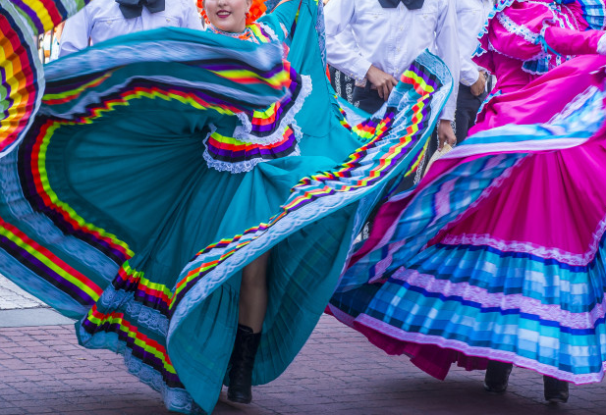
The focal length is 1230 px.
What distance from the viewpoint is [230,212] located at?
4.35m

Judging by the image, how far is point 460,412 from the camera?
185 inches

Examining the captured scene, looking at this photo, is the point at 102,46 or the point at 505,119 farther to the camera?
the point at 505,119

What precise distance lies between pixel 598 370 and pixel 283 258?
118cm

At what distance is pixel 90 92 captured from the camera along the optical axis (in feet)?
13.5

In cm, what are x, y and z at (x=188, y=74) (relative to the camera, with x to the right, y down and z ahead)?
(-38, -44, 405)

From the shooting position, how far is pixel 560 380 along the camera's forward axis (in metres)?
4.60

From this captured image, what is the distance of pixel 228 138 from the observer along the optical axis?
4.44 meters

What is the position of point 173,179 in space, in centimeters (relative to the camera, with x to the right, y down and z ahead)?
(-48, -11, 455)

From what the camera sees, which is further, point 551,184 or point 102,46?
point 551,184

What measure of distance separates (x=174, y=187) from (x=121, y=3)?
1.92m

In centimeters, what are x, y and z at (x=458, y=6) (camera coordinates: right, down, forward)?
(93, -121, 744)

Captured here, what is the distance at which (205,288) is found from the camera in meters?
4.08

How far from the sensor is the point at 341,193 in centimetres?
422

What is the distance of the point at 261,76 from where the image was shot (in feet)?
13.0

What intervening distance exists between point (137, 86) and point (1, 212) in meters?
0.69

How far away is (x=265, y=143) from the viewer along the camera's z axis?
4.47 metres

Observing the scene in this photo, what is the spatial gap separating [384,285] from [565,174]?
2.62 ft

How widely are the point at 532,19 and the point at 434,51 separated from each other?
6.18 ft

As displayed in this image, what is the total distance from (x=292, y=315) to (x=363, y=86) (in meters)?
2.52
